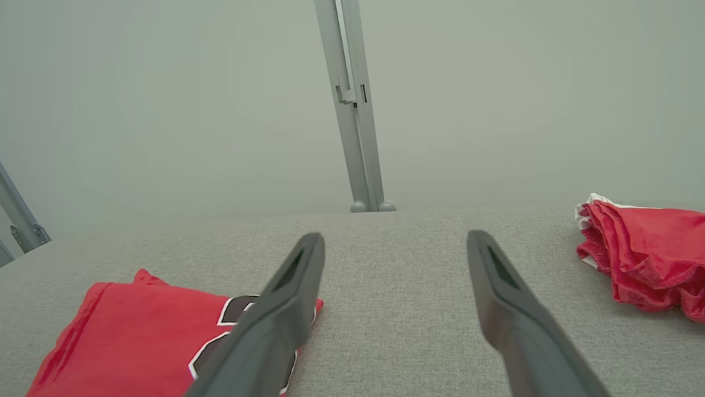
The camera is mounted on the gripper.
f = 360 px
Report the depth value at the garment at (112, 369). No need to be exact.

About 28 centimetres.

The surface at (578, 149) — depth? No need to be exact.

67 centimetres or so.

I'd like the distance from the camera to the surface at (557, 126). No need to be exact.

Depth: 66 centimetres.

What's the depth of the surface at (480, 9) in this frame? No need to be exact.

I'd estimate 62 centimetres.

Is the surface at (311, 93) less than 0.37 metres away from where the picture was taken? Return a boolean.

false

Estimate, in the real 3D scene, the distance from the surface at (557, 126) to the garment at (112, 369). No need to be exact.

It comes to 74 centimetres.

